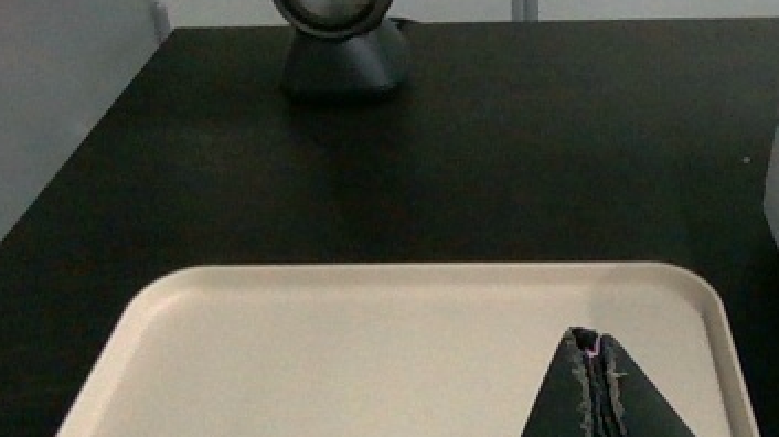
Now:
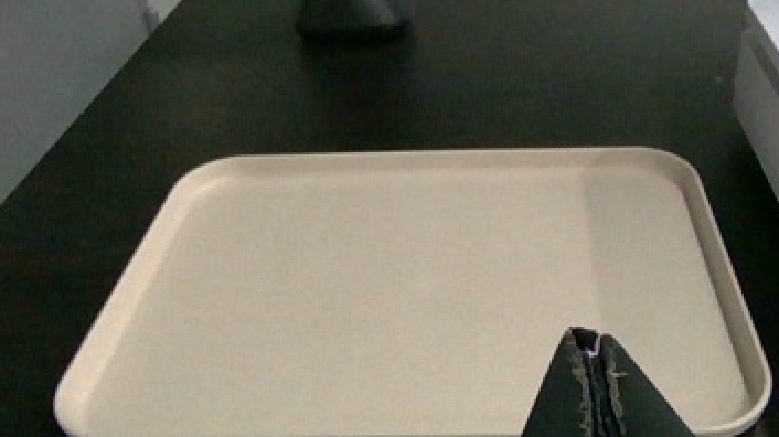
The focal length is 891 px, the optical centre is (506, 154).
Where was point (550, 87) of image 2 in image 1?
[557, 167]
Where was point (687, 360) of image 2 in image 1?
out of view
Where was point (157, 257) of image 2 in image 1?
[102, 401]
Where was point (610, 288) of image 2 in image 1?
out of view
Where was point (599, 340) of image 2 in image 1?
on the gripper
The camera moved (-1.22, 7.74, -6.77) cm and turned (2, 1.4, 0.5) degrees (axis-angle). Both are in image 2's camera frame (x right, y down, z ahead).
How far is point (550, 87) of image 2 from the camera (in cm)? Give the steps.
In image 1: (557, 167)
Lens distortion: small
Corrected for the turn = (557, 167) rotated by (-2, -1.4, -0.5) degrees = (535, 198)
Disparity in y = 198 - 87 = 111 px
Pixels from centre = 198 - 154 = 44 px
Depth = (focal length × move down - pixels from centre × move ahead) / disparity = (891 × 7.74 - 44 × (-6.77)) / 111 = (6896.34 - (-297.88)) / 111 = 7194.22 / 111 = 64.8 cm
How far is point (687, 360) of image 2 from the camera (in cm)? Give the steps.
In image 1: out of view, so can't triangulate
Depth by eye ≈ 39.7 cm
